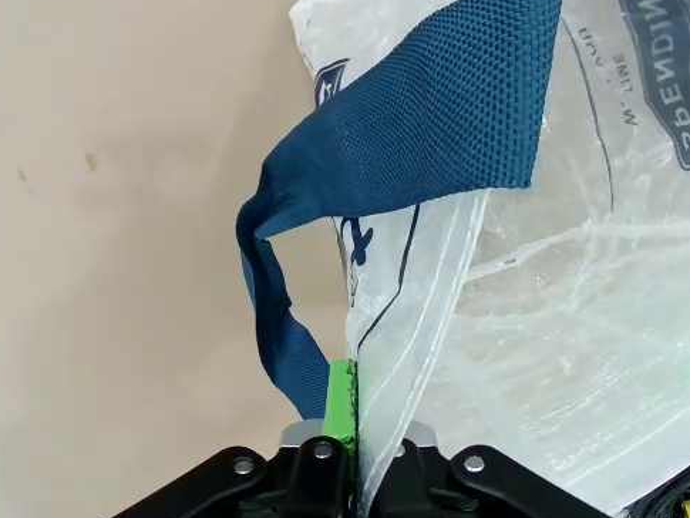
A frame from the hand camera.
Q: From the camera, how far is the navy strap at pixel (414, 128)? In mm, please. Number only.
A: 97
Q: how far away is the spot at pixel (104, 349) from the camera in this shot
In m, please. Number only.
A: 0.37
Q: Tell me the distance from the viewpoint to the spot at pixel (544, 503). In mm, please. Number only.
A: 82
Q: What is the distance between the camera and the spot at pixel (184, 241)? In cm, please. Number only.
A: 36
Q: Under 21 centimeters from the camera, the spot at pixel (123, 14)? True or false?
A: false
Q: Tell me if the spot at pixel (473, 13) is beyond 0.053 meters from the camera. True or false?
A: true
